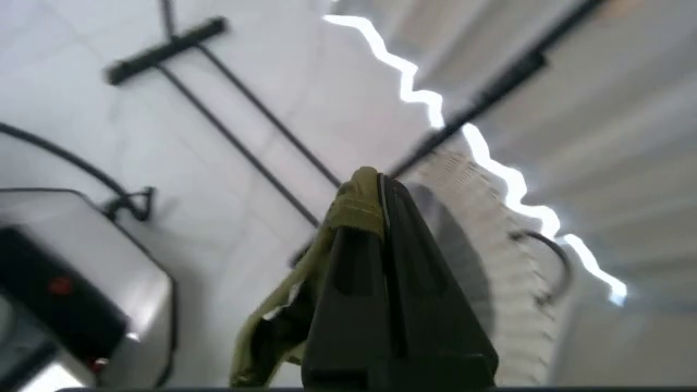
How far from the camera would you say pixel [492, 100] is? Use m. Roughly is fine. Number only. 0.50
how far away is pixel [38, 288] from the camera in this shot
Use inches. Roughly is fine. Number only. 22
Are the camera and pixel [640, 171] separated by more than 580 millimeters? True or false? True.
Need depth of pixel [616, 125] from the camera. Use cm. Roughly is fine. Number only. 102
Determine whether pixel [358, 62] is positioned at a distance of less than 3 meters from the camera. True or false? True.
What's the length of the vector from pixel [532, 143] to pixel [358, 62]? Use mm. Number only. 691
